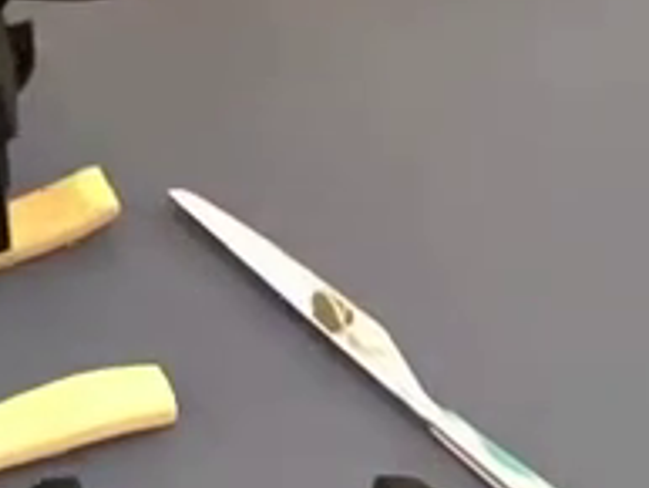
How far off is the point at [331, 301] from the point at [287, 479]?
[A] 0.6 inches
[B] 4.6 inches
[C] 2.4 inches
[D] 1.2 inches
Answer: [C] 2.4 inches
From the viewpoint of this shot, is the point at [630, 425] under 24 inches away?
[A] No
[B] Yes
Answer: [B] Yes
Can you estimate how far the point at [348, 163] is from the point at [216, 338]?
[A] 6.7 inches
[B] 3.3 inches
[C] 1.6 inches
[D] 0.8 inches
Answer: [B] 3.3 inches
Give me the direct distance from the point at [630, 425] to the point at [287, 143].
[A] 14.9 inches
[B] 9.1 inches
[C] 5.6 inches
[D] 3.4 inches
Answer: [C] 5.6 inches
